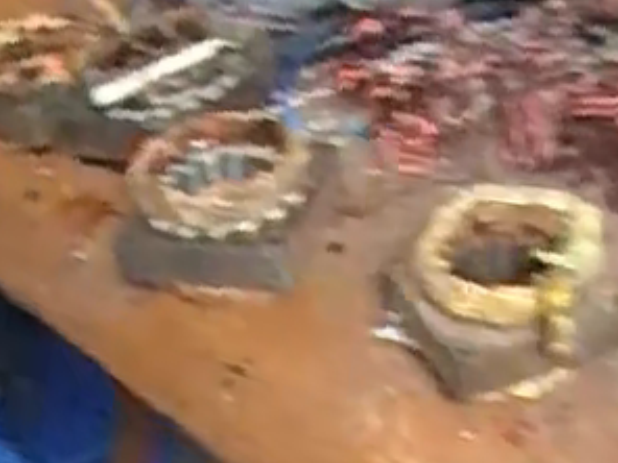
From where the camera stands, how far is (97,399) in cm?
113.3

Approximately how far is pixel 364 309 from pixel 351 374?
0.114 feet

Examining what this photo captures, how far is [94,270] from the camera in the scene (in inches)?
24.58

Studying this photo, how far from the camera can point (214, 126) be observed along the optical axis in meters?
0.608

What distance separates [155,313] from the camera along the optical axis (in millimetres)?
587

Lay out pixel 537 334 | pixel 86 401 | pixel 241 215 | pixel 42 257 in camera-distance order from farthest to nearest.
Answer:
pixel 86 401 > pixel 42 257 > pixel 241 215 > pixel 537 334

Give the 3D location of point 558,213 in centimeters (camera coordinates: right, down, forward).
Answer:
(9.2, -0.7, 50.3)

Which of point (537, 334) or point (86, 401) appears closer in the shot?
point (537, 334)

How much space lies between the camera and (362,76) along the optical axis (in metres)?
0.674

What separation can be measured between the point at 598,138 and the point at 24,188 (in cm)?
27.4

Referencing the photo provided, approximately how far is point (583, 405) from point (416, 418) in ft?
0.205

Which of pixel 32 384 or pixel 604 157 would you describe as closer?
pixel 604 157

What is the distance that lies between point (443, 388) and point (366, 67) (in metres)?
0.213

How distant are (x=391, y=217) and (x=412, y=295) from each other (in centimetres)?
11.1

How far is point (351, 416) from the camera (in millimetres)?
523

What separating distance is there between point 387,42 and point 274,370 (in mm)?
198

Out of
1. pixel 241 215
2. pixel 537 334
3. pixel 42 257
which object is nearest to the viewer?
pixel 537 334

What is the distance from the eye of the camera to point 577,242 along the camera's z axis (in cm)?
49.0

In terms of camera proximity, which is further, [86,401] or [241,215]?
[86,401]

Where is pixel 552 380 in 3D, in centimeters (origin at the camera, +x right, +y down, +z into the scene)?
(8.7, 5.4, 48.9)

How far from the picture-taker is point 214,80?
0.642 metres

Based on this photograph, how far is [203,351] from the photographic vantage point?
0.564 meters

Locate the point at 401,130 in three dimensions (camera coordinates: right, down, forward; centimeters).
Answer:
(4.3, -4.7, 63.6)
